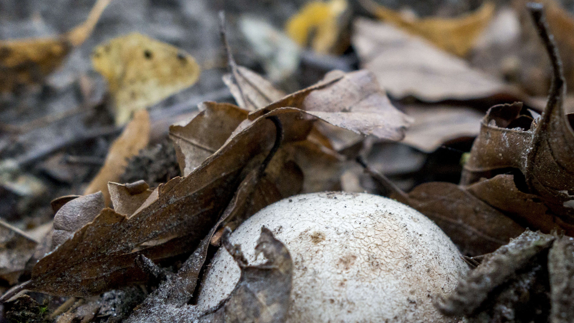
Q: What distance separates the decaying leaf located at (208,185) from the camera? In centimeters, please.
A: Approximately 17.5 centimetres.
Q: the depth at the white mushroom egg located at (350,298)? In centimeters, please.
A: Approximately 15.5 centimetres.
